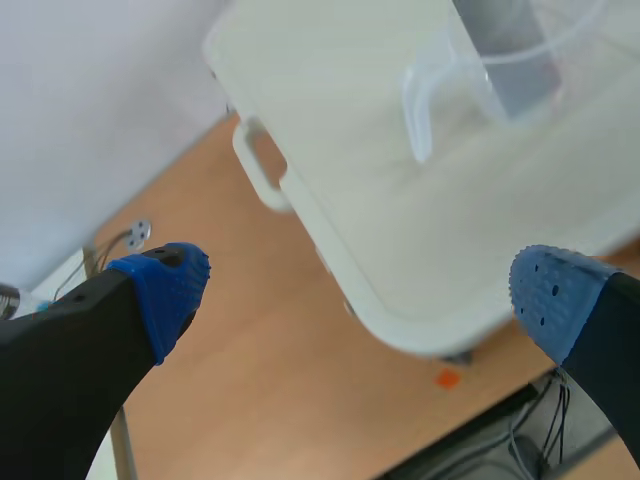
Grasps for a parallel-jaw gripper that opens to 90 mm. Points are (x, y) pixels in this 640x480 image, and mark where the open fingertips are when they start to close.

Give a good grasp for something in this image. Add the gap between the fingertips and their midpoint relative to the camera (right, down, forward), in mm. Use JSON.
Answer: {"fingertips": [[398, 139], [446, 137]], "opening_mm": 40, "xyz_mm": [80, -89, 320]}

